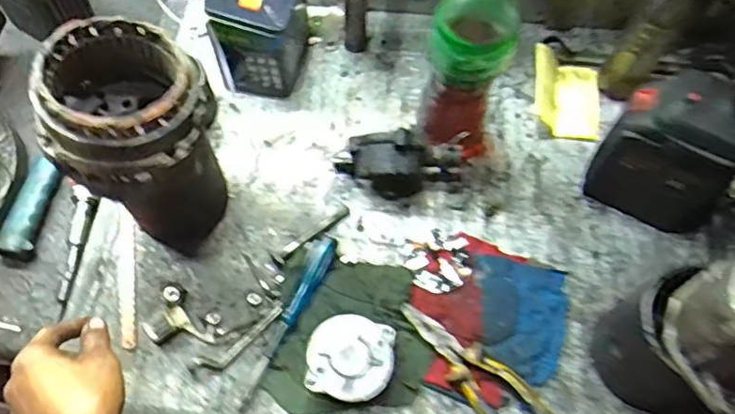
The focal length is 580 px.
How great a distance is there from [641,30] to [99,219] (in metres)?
0.651

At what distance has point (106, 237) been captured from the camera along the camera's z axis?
2.147 feet

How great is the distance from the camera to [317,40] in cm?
78.4

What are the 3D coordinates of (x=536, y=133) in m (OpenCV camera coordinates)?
(0.207, -0.090, 0.725)

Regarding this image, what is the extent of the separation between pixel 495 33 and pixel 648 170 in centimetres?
20.8

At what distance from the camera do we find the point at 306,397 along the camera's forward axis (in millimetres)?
572

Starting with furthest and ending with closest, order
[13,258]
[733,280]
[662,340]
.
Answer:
[13,258] → [662,340] → [733,280]

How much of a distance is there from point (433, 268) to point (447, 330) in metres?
0.071

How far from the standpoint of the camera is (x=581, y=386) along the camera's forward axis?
1.935ft

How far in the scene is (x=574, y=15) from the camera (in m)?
0.797

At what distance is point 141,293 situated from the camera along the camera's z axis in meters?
0.619

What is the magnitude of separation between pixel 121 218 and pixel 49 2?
32.2 centimetres

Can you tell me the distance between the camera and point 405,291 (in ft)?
2.003

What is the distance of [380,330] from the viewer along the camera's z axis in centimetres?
55.9

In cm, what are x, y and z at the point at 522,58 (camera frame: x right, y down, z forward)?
(20.7, -19.8, 79.1)

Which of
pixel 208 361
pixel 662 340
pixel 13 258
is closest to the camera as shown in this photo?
pixel 662 340

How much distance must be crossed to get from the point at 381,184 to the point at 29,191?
0.420m

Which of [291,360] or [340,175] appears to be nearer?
[291,360]

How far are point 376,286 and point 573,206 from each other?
0.838 feet

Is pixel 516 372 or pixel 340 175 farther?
pixel 340 175

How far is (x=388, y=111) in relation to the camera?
74.8 centimetres

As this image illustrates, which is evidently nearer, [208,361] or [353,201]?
[208,361]

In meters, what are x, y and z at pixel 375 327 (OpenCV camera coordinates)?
(0.008, 0.118, 0.559)
